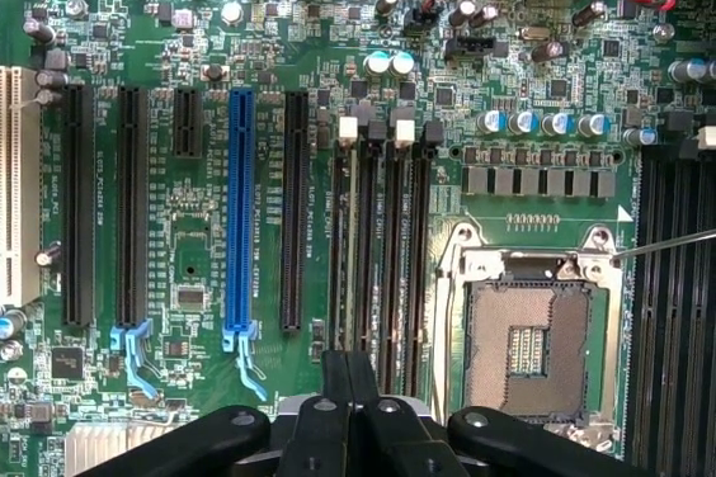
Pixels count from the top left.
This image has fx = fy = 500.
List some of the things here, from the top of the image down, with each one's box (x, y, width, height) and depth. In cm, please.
1. cylindrical capacitor: [571, 0, 36, 28]; 18.7 cm
2. cylindrical capacitor: [448, 0, 28, 28]; 18.5 cm
3. cylindrical capacitor: [468, 5, 31, 23]; 18.6 cm
4. cylindrical capacitor: [23, 18, 33, 26]; 18.0 cm
5. cylindrical capacitor: [363, 52, 27, 25]; 18.9 cm
6. black PCIe slot: [61, 85, 33, 241]; 18.3 cm
7. black PCIe slot: [116, 86, 33, 241]; 18.7 cm
8. black PCIe slot: [281, 90, 29, 242]; 19.0 cm
9. cylindrical capacitor: [542, 113, 27, 23]; 19.3 cm
10. cylindrical capacitor: [622, 128, 36, 19]; 19.5 cm

